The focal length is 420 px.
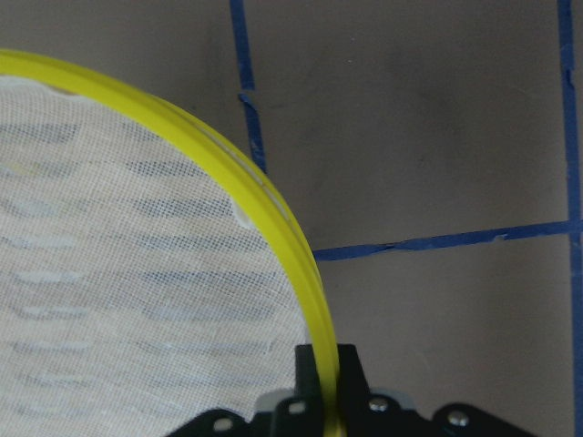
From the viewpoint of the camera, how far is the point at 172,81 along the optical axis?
0.318 m

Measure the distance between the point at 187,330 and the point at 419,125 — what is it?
9.22 inches

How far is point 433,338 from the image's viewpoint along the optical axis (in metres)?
0.343

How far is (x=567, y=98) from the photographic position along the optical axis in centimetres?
31.4

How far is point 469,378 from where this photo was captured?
349 millimetres

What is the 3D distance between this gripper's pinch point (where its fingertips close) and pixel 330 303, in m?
0.181

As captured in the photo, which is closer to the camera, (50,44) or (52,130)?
(52,130)

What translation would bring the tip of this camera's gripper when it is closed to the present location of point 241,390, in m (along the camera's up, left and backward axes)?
(-0.011, 0.032, -0.009)

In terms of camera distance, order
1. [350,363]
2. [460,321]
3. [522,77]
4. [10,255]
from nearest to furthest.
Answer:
[350,363] < [10,255] < [522,77] < [460,321]

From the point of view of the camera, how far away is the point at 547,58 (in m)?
0.311

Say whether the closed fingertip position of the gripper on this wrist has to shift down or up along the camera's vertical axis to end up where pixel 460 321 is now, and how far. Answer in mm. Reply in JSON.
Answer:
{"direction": "down", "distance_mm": 26}

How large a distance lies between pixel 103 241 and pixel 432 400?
0.304 meters

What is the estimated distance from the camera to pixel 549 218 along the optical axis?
1.071 ft

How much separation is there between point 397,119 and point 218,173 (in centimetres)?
22.9

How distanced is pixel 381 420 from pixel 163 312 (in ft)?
0.311

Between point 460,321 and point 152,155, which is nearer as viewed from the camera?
point 152,155

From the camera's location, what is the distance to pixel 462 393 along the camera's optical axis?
351 millimetres

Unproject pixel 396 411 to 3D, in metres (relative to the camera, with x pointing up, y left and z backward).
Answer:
(-0.051, -0.027, -0.111)

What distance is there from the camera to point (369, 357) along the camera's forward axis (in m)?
0.347

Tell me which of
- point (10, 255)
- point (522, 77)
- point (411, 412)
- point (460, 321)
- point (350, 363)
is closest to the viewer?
point (411, 412)

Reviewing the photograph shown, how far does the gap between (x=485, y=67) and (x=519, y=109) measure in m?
0.040

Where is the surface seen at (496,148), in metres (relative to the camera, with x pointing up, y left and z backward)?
(0.053, -0.153, -0.320)

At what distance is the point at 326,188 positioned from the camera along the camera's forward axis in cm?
32.7

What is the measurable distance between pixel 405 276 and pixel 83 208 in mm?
248

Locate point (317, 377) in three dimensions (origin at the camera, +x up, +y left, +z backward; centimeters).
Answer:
(-5.0, -0.8, -13.3)

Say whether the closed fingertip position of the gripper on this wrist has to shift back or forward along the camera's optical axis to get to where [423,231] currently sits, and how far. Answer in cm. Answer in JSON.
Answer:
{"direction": "forward", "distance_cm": 17.0}
